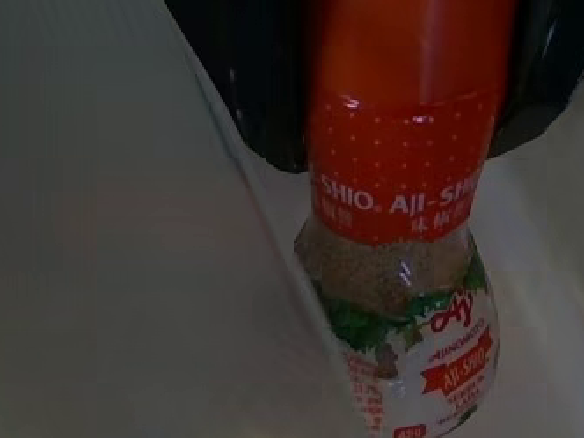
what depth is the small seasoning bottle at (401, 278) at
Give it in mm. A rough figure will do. 91 mm.
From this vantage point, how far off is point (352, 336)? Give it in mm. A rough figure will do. 101 mm.
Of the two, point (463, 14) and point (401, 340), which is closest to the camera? Point (463, 14).
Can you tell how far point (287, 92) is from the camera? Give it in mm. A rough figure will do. 78 mm.
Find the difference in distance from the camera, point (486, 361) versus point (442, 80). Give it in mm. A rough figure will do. 40 mm.
